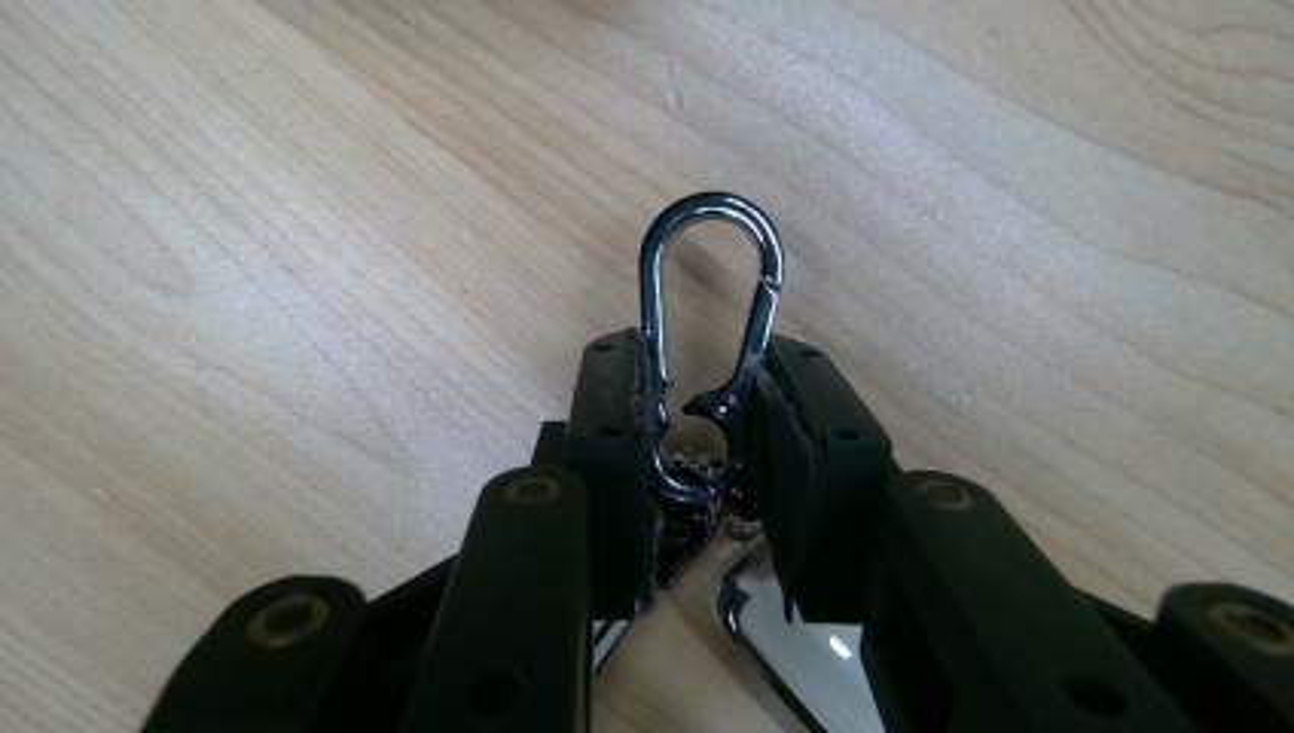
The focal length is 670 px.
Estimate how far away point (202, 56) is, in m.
0.113
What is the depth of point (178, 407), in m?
0.119
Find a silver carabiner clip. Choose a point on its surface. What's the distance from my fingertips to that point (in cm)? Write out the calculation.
Where the fingertips would meet: at (698, 405), depth ≈ 11.2 cm
Silver carabiner clip: at (721, 404), depth ≈ 9.6 cm
Ahead = object depth − fingertip depth = 9.6 − 11.2 = -1.6 cm
Right of the fingertips ≈ 0.2 cm
Down from the fingertips ≈ -0.1 cm
Distance = √(ahead² + right² + down²) = √((-1.6)² + 0.2² + (-0.1)²) = 1.6 cm
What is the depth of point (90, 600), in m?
0.123
